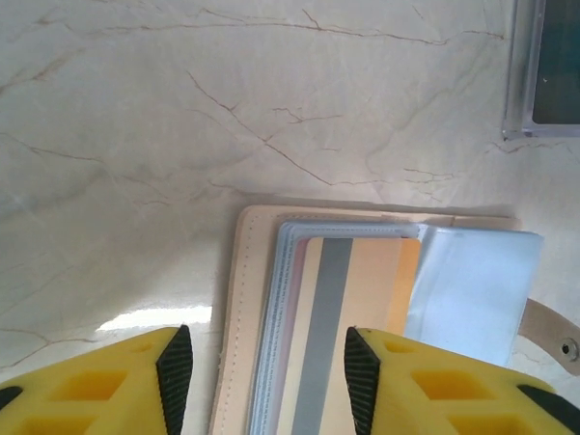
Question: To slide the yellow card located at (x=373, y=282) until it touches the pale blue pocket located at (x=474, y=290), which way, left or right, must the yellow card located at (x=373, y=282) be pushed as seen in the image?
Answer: Right.

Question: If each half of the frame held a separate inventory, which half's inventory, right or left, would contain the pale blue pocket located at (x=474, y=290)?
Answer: Right.

